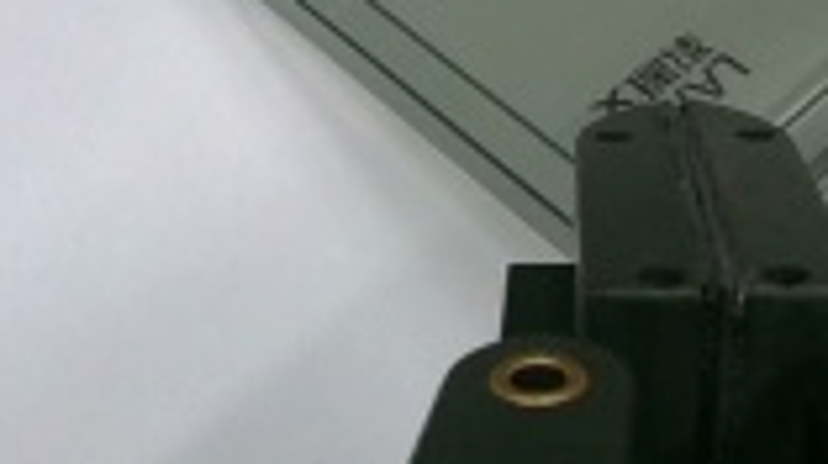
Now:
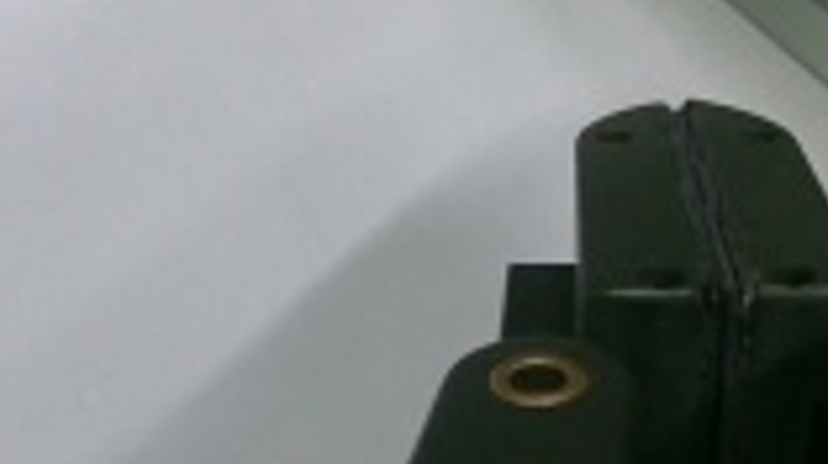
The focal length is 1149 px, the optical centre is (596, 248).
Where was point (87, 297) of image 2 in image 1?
[74, 377]
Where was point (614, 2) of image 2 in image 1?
[405, 192]
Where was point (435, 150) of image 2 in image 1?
[289, 284]
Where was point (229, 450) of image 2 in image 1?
out of view
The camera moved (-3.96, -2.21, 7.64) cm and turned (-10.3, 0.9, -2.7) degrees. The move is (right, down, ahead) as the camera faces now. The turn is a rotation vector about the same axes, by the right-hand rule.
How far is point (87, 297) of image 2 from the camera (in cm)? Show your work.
Match in image 1: (74, 377)
Lens distortion: small
Corrected for the turn = (74, 377) rotated by (10.3, -0.9, 2.7) degrees = (52, 145)
Disparity in y = 145 − 297 = -152 px
Pixels from centre = 145 − 248 = -103 px
Depth = (focal length × move down − pixels from centre × move ahead) / disparity = (1149 × (-2.21) − (-103) × 7.64) / (-152) = (-2539.29 − (-786.92)) / (-152) = -1752.37 / (-152) = 11.5 cm
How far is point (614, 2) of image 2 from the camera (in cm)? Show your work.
Match in image 1: (405, 192)
Lens distortion: small
Corrected for the turn = (405, 192) rotated by (10.3, -0.9, 2.7) degrees = (389, -29)
Disparity in x = 389 − 614 = -225 px
Pixels from centre = 389 − 596 = -207 px
Depth = (focal length × move right − pixels from centre × move ahead) / disparity = (1149 × (-3.96) − (-207) × 7.64) / (-225) = (-4550.04 − (-1581.48)) / (-225) = -2968.56 / (-225) = 13.2 cm
